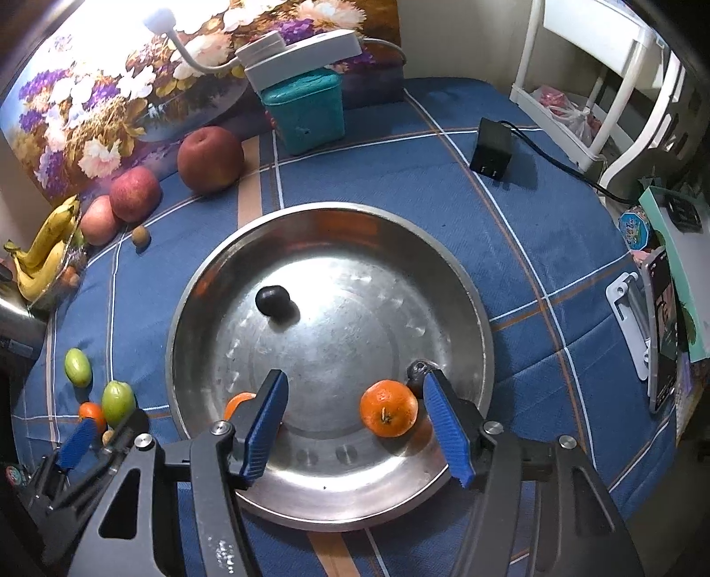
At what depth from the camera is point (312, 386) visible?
0.188 metres

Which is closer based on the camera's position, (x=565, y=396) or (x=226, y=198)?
(x=565, y=396)

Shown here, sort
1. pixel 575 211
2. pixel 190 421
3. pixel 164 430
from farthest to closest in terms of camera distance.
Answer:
pixel 575 211 > pixel 164 430 > pixel 190 421

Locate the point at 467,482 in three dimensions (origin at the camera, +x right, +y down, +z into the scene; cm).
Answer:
(3.2, 5.0, 6.0)

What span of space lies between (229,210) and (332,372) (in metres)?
0.189

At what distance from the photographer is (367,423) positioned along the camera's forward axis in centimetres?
15.6

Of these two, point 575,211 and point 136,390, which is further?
point 575,211

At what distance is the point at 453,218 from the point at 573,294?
0.135m

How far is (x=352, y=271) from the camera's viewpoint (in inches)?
8.35

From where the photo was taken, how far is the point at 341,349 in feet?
0.640

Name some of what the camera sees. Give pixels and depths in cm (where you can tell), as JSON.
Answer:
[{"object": "steel basin", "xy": [462, 284], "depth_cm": 17.0}, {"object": "dark plum", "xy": [272, 301], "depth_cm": 19.1}, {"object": "bananas", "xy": [40, 258]}]

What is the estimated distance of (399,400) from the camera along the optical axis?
5.97 inches

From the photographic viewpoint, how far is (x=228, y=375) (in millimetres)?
194

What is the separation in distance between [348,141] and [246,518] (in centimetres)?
37.8

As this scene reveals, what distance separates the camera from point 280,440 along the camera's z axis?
0.176 meters

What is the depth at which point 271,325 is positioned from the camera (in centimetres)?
20.5

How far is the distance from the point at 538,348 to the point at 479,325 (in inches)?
2.88

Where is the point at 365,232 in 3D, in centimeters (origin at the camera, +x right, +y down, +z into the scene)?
(0.9, -5.5, 20.2)
